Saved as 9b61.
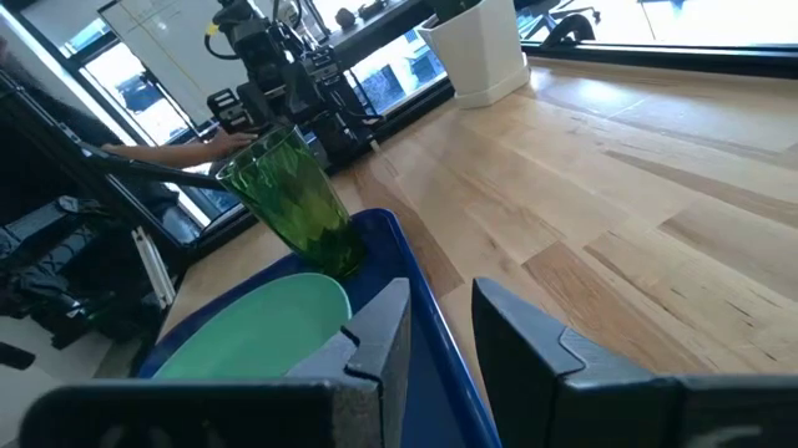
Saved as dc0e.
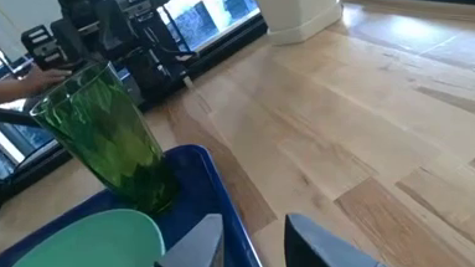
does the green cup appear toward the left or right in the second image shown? left
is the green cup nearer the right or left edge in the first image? left
